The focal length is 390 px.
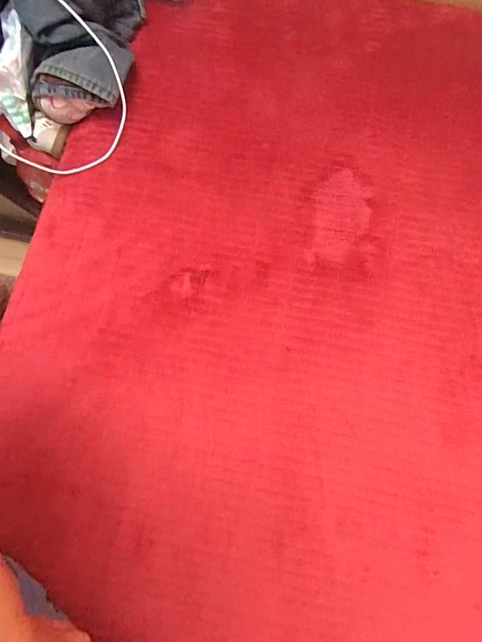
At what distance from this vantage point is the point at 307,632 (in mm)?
505

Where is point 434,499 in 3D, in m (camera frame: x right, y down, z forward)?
(0.255, 0.227, 0.509)

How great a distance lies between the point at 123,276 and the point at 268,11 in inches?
19.83

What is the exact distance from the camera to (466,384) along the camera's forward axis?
20.46 inches

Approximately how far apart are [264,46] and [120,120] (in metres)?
0.27

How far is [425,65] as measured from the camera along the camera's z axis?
584 mm

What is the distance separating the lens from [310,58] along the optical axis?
59.7 cm

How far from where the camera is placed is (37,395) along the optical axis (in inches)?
22.91

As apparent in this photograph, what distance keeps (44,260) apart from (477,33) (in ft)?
2.65

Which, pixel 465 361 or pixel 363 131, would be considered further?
pixel 363 131

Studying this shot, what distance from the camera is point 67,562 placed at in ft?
1.75

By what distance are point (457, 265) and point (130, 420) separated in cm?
51.5

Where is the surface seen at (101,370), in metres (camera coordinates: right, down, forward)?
(-0.189, 0.064, 0.569)

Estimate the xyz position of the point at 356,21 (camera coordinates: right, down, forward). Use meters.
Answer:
(0.194, -0.503, 0.585)

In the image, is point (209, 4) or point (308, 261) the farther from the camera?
point (209, 4)

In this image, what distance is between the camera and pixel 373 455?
0.52m

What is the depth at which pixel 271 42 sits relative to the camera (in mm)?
611

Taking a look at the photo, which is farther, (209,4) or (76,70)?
(209,4)

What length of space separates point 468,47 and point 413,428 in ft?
2.08

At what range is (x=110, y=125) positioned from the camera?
0.61 metres

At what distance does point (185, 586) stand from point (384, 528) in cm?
25.6
